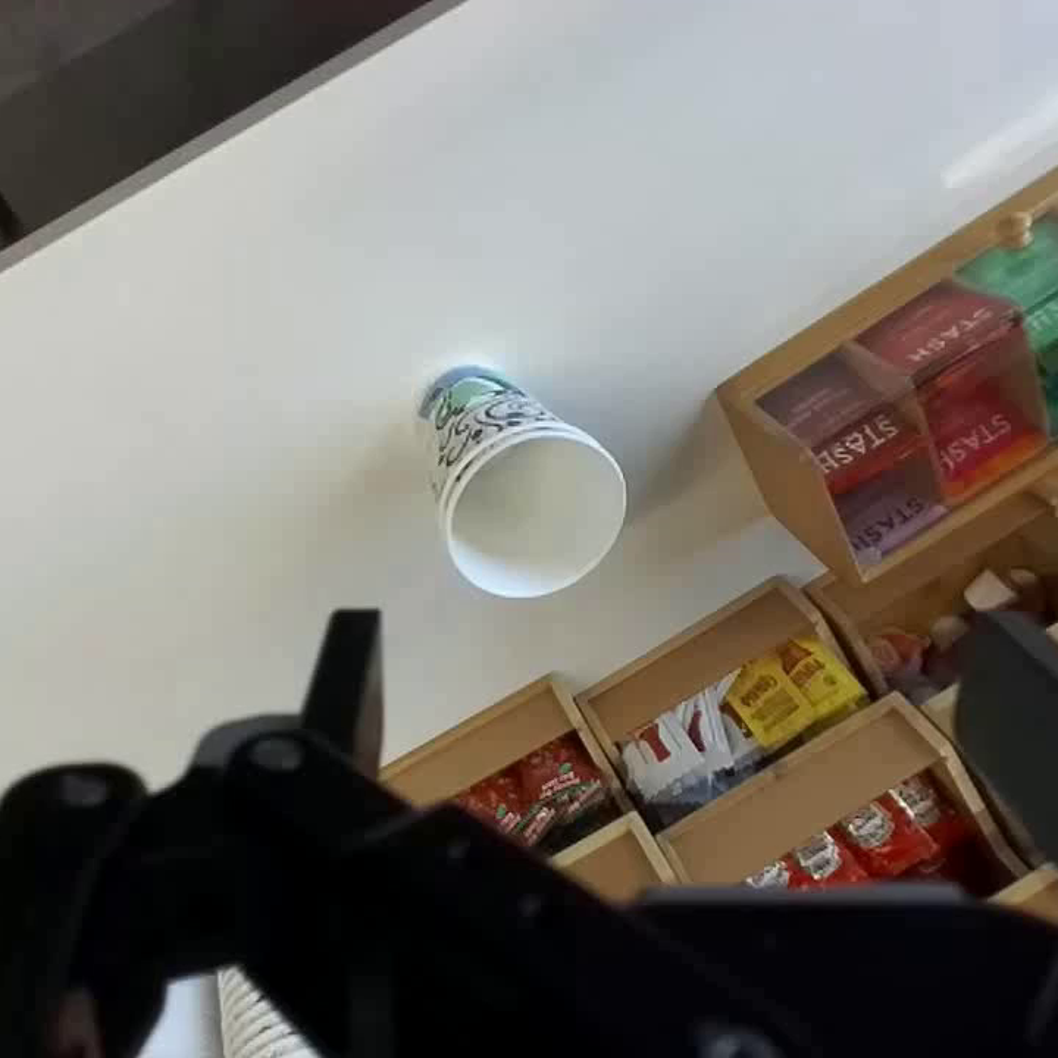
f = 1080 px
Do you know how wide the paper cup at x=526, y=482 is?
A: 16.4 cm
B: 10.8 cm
B: 10.8 cm
